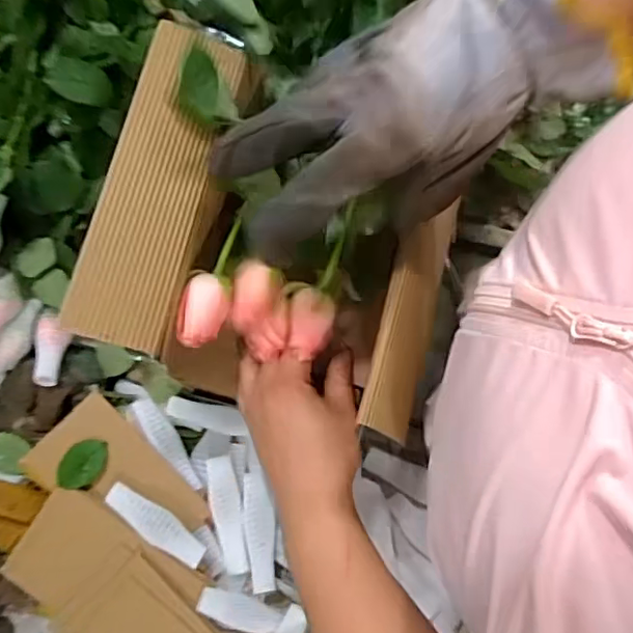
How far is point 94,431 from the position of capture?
49.1 cm

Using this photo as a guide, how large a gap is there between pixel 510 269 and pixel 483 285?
18 millimetres

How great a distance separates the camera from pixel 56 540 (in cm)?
46.7

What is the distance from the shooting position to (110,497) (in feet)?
1.543

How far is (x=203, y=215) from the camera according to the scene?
1.224ft

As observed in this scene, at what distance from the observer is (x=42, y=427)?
510 mm

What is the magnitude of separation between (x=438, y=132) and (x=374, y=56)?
0.053 metres

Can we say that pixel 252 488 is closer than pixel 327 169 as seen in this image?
No

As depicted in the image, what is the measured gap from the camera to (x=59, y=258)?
519 mm

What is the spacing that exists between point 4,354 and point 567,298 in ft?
1.497

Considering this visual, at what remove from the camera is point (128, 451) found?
49.5 cm

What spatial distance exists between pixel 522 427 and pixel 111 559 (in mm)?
378

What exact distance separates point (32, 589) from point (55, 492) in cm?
7.6

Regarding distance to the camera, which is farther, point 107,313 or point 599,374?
point 107,313

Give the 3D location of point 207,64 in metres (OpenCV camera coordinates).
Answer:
(-0.064, -0.148, 0.352)

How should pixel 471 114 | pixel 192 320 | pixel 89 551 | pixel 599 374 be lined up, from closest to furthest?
pixel 599 374 → pixel 471 114 → pixel 192 320 → pixel 89 551

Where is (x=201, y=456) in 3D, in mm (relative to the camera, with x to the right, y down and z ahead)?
(-99, 121, 509)

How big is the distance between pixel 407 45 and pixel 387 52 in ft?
0.034

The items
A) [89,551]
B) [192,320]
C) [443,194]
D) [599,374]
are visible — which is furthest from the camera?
[89,551]

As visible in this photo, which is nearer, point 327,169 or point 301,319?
point 327,169

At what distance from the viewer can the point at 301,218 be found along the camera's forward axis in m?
0.299

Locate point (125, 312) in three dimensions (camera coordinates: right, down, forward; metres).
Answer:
(-0.111, -0.002, 0.344)

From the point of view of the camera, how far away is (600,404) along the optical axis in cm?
19.3
